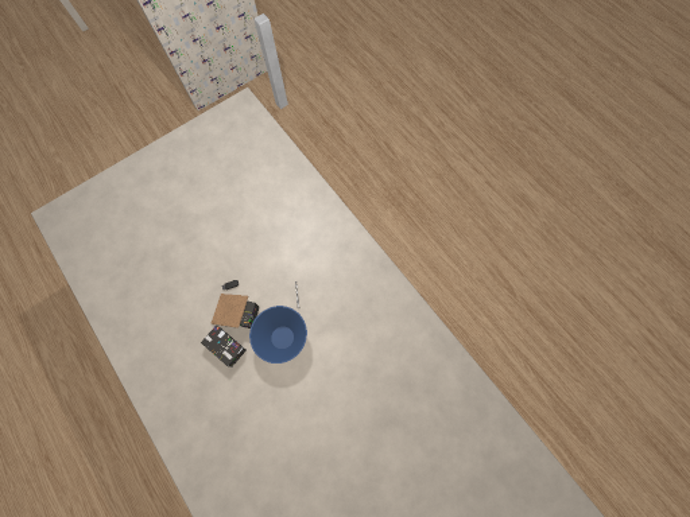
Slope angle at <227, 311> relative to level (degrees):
33
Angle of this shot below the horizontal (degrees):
71
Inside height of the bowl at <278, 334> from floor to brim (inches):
2.7
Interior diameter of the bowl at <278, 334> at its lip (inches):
5.6
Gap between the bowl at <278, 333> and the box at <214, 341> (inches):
1.5
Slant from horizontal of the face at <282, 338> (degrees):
0
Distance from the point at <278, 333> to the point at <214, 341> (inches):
6.6
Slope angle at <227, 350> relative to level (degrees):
0
